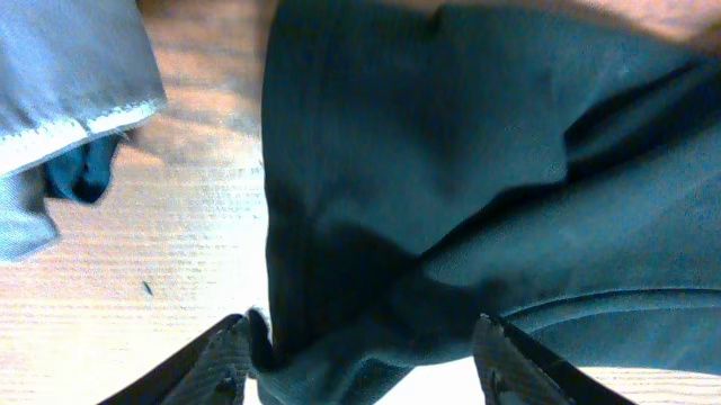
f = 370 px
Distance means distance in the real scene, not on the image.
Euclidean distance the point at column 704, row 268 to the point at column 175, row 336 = 26 cm
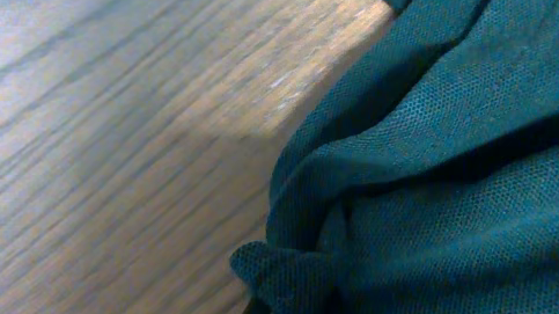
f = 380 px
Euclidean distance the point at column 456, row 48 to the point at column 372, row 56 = 2 cm
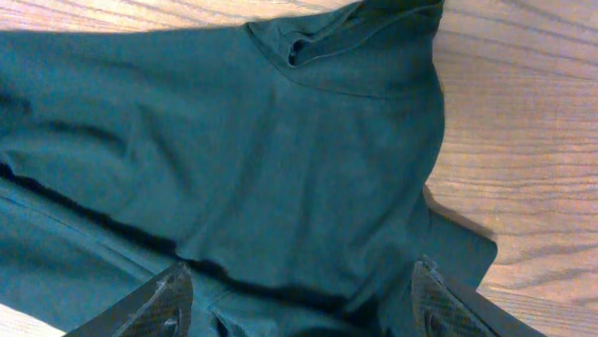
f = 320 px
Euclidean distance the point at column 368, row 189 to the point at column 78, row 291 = 29 cm
